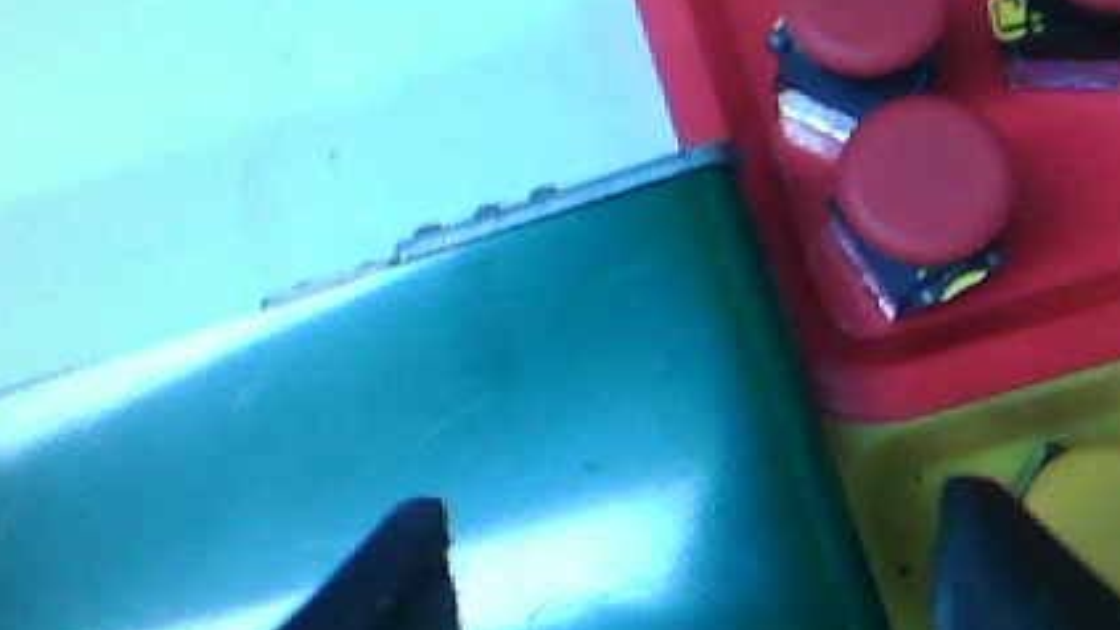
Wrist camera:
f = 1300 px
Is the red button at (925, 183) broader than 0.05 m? Nope
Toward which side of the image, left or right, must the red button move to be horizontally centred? Left
